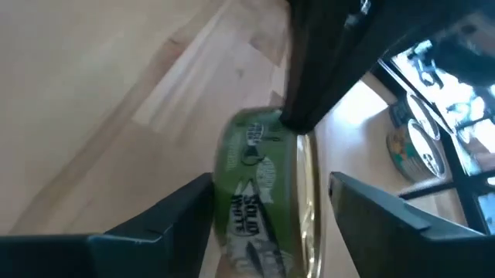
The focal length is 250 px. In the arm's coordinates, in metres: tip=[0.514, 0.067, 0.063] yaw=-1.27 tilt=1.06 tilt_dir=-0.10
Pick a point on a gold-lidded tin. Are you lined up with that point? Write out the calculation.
Gold-lidded tin: pixel (265, 176)
Spot straight below the gripper: (276, 181)
Offset right in the picture ≈ -0.017 m
Offset up in the picture ≈ -0.006 m
Picture right, in the arm's axes = (cos(yaw), sin(yaw)) = (cos(-1.27), sin(-1.27)) = (0.296, -0.955)
Picture up, in the arm's axes = (-sin(yaw), cos(yaw)) = (0.955, 0.296)
Move = offset right × picture right + offset up × picture up = -0.017 × (0.296, -0.955) + (-0.006) × (0.955, 0.296) = (-0.011, 0.014) m
New position = tip + move = (0.514, 0.067) + (-0.011, 0.014) = (0.503, 0.081) m
Distance to move = √((-0.011)² + 0.014²) = 0.018 m
Lined up (within 0.02 m)? 0.018 < 0.02, so yes
